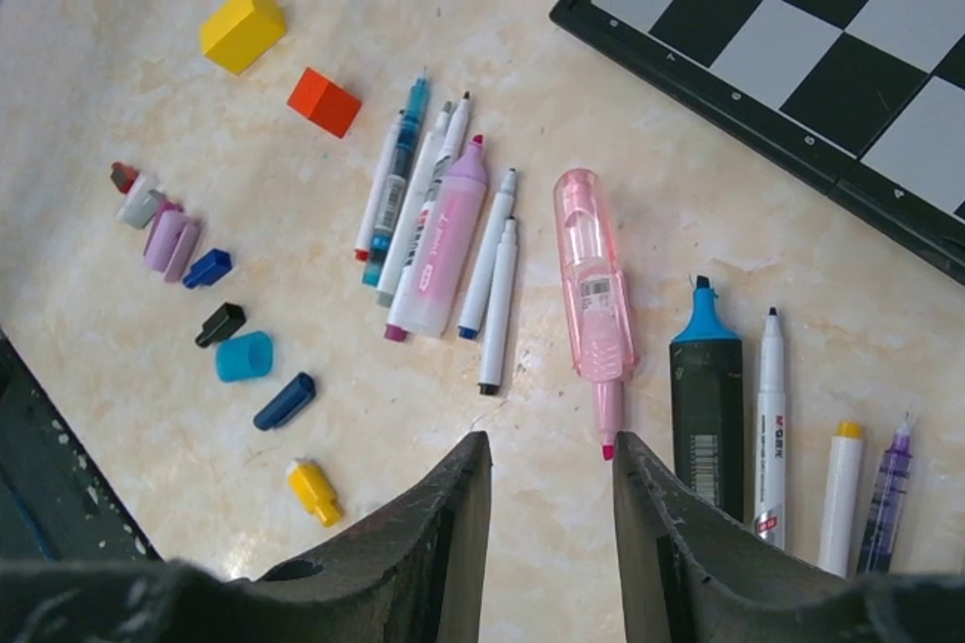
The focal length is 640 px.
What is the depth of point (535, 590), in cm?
27.0
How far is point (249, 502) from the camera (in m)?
0.36
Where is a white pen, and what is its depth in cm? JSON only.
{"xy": [501, 206], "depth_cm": 30.5}
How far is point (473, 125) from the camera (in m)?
0.33
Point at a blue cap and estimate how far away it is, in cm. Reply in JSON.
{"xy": [243, 354], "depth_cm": 36.1}
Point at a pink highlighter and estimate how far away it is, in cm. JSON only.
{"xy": [598, 304], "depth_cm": 26.3}
